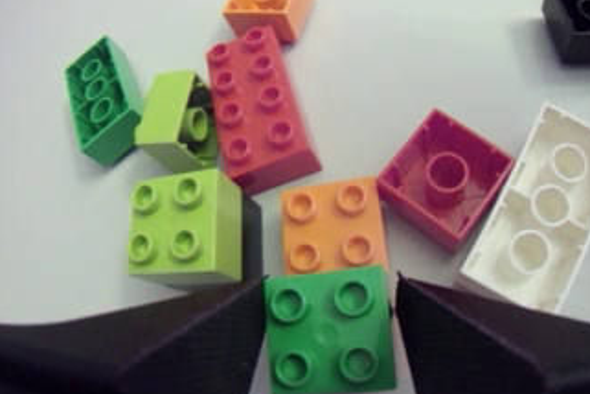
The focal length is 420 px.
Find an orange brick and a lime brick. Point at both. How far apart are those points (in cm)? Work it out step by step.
Orange brick: pixel (331, 214), depth ≈ 12.7 cm
Lime brick: pixel (188, 205), depth ≈ 11.8 cm
Offset in the image plane ≈ 4.2 cm
Depth offset = 12.7 − 11.8 = 0.9 cm
Distance = √(offset in the image plane² + depth offset²) = √(4.2² + 0.9²) = 4.3 cm
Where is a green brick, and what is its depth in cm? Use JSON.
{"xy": [331, 347], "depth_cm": 8.8}
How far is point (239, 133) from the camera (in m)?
0.147
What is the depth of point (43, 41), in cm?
24.8
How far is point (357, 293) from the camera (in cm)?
9.3
